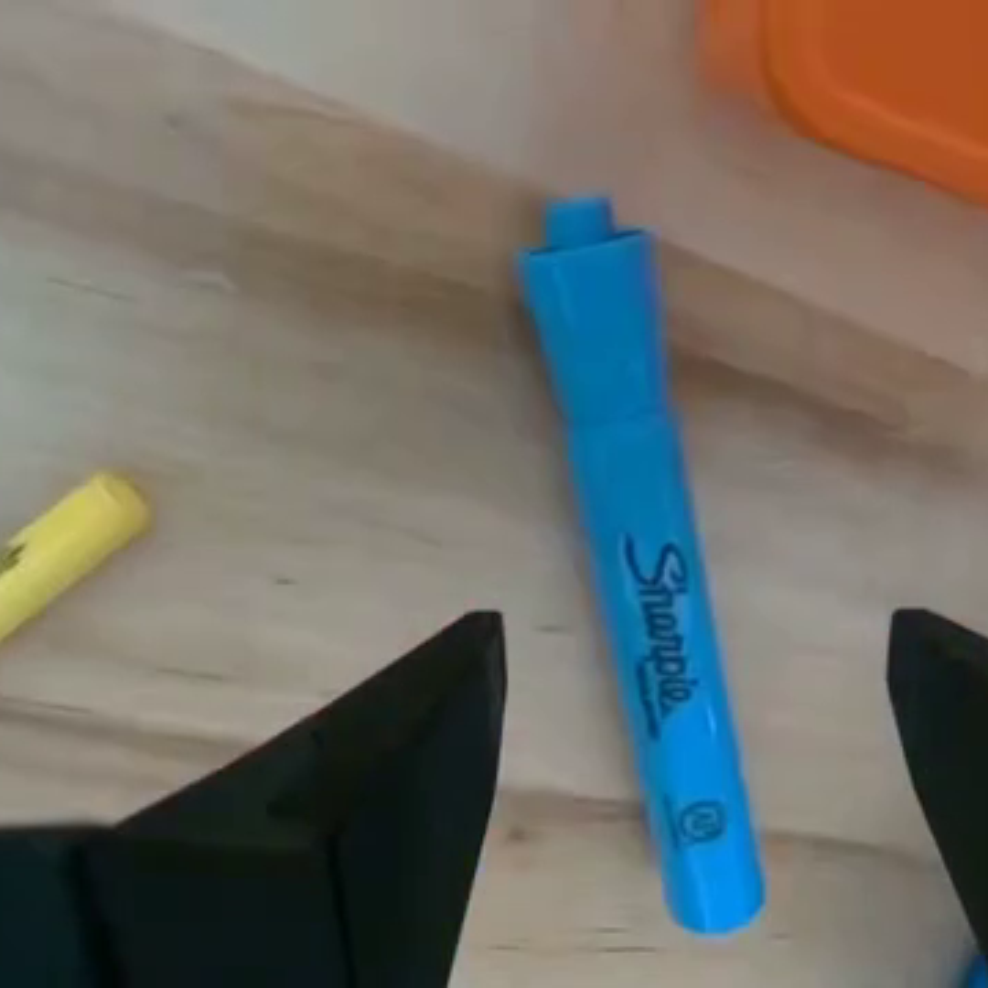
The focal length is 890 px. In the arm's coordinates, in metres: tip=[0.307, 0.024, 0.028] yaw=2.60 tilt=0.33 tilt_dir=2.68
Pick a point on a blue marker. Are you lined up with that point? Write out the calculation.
Blue marker: pixel (649, 706)
Spot straight below the gripper: (647, 591)
Error right in the picture ≈ 0.002 m
Error up in the picture ≈ -0.020 m
Picture right, in the arm's axes = (cos(yaw), sin(yaw)) = (cos(2.60), sin(2.60)) = (-0.857, 0.516)
Picture up, in the arm's axes = (-sin(yaw), cos(yaw)) = (-0.516, -0.857)
Move = error right × picture right + error up × picture up = 0.002 × (-0.857, 0.516) + (-0.020) × (-0.516, -0.857) = (0.009, 0.018) m
Target = tip + move = (0.307, 0.024) + (0.009, 0.018) = (0.316, 0.042) m
Length of the move = √(0.009² + 0.018²) = 0.02012 m
Lined up (within 0.02 m)? 0.02012 ≥ 0.02, so no
